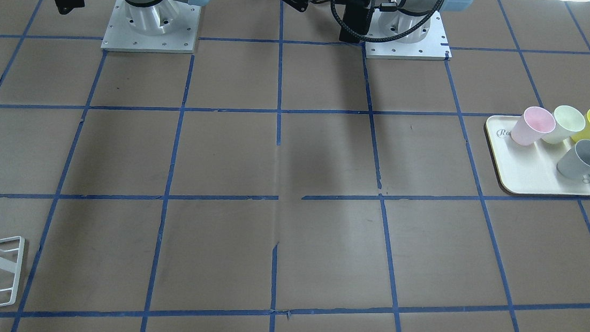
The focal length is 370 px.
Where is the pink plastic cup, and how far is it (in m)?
(535, 121), 0.936 m
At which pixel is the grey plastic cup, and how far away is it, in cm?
(586, 157), 88.7 cm
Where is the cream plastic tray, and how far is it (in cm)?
(533, 168), 91.4 cm
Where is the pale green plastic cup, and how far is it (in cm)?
(568, 119), 93.1 cm
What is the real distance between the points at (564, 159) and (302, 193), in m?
0.632
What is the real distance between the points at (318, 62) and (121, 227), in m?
0.646
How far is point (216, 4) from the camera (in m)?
1.155
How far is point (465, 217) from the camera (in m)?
0.850
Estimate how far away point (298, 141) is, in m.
0.927
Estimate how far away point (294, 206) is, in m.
0.841
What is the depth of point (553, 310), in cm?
75.8
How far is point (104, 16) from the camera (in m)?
1.103
